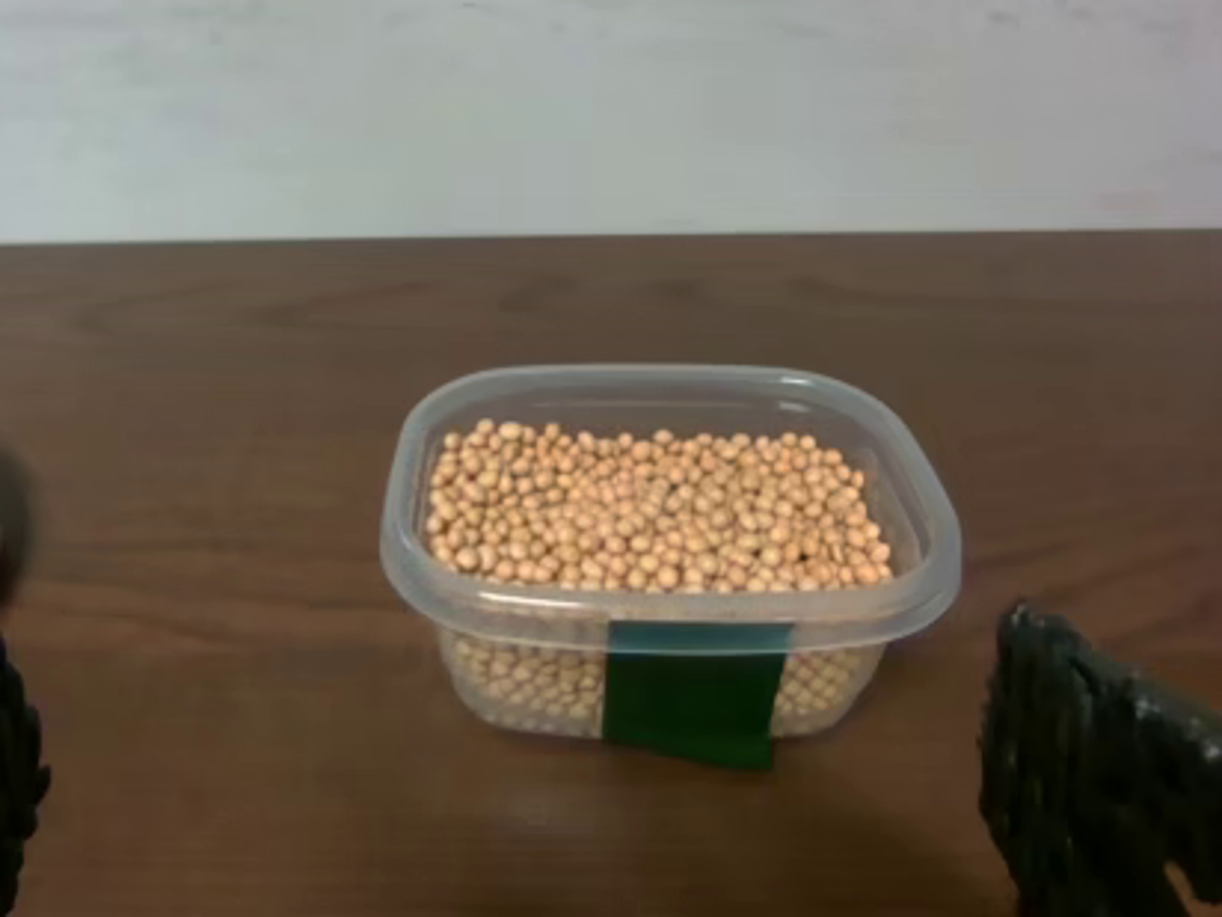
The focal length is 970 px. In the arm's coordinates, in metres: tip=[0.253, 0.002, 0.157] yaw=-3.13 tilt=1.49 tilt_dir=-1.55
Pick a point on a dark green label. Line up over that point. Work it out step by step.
Dark green label: pixel (695, 692)
Where the gripper would land: below the image
Offset right in the image ≈ 0.050 m
Offset up in the image ≈ 0.125 m
Image right, in the arm's axes = (cos(yaw), sin(yaw)) = (cos(-3.13), sin(-3.13)) = (-1.000, -0.012)
Image up, in the arm's axes = (-sin(yaw), cos(yaw)) = (0.012, -1.000)
Move = offset right * image right + offset up * image up = 0.050 * (-1.000, -0.012) + 0.125 * (0.012, -1.000) = (-0.049, -0.126) m
Goal = tip + move = (0.253, 0.002) + (-0.049, -0.126) = (0.204, -0.124) m
Length of the move = sqrt((-0.049)^2 + (-0.126)^2) = 0.135 m
Lined up before the move (within 0.02 m)? 0.135 >= 0.02, so no
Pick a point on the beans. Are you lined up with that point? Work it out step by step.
Beans: pixel (654, 508)
Where the gripper would land: below the image
Offset right in the image ≈ 0.044 m
Offset up in the image ≈ 0.175 m
Image right, in the arm's axes = (cos(yaw), sin(yaw)) = (cos(-3.13), sin(-3.13)) = (-1.000, -0.012)
Image up, in the arm's axes = (-sin(yaw), cos(yaw)) = (0.012, -1.000)
Move = offset right * image right + offset up * image up = 0.044 * (-1.000, -0.012) + 0.175 * (0.012, -1.000) = (-0.042, -0.176) m
Goal = tip + move = (0.253, 0.002) + (-0.042, -0.176) = (0.211, -0.174) m
Length of the move = sqrt((-0.042)^2 + (-0.176)^2) = 0.181 m
Lined up (within 0.02 m)? 0.181 >= 0.02, so no
